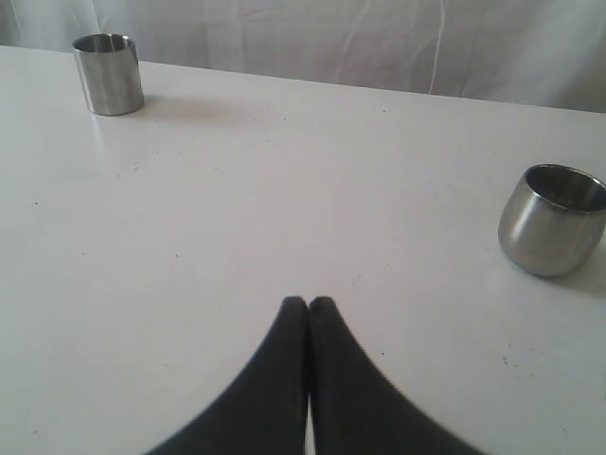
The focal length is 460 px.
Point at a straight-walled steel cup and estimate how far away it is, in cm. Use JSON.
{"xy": [109, 72], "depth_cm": 56.7}
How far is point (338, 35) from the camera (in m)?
0.77
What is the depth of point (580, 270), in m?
0.41
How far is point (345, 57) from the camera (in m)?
0.79
